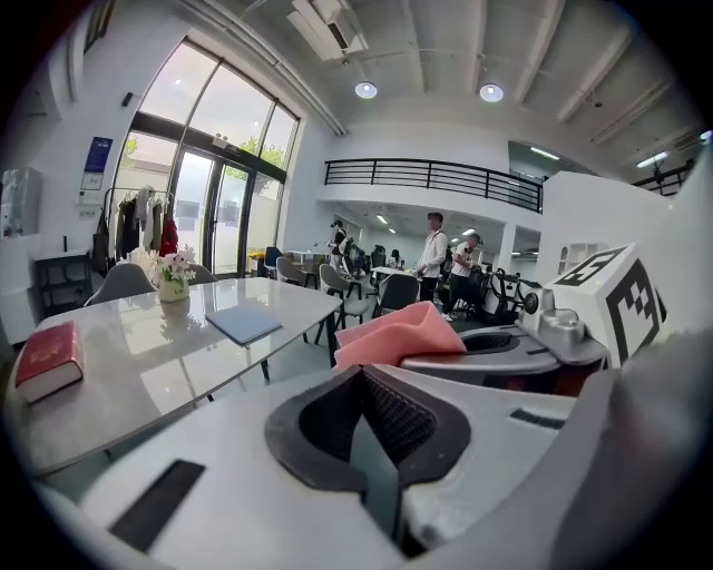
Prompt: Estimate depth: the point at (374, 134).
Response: 152.7 inches from the camera.

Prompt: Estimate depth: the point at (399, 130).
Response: 141.3 inches from the camera.

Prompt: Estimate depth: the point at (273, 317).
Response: 20.4 inches from the camera.

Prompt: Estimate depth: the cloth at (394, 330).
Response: 4.6 inches from the camera.

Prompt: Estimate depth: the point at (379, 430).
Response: 3.1 inches from the camera.

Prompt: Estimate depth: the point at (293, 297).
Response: 29.6 inches from the camera.

